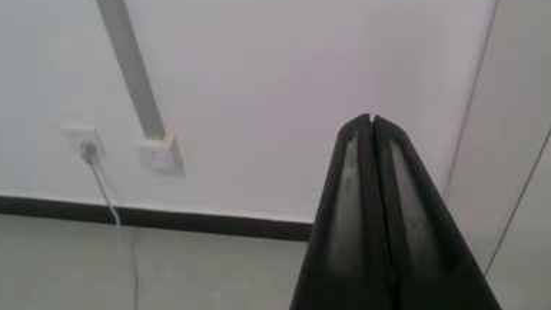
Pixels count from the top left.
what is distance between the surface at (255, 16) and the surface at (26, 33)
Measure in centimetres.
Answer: 35.5
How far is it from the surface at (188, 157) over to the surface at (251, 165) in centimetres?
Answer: 11.5
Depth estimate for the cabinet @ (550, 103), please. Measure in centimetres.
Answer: 38.7
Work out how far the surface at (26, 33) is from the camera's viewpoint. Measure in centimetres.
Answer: 74.0
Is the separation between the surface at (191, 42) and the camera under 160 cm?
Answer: yep
